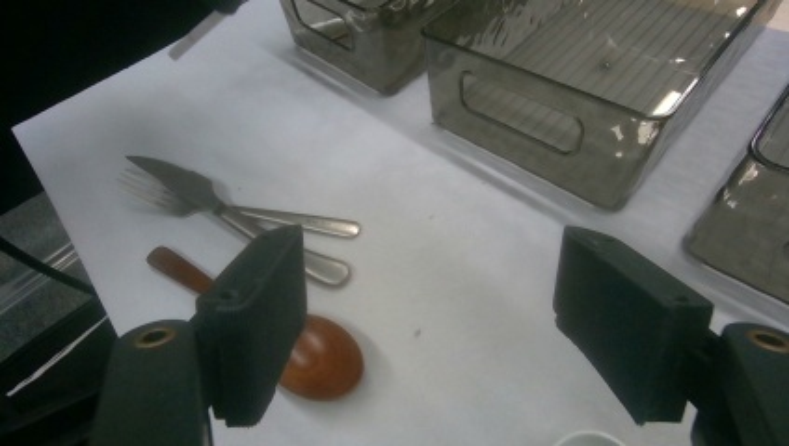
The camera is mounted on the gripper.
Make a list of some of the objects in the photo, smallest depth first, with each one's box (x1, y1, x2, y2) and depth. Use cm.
clear gray plastic bin: [685, 87, 789, 303]; 19.0 cm
brown wooden spoon: [147, 247, 363, 401]; 19.9 cm
clear gray plastic bin: [422, 0, 780, 210]; 20.1 cm
silver fork: [119, 169, 350, 286]; 25.2 cm
silver table knife: [127, 156, 350, 286]; 30.4 cm
clear gray plastic bin: [281, 0, 456, 95]; 30.5 cm
silver fork: [119, 167, 361, 238]; 31.4 cm

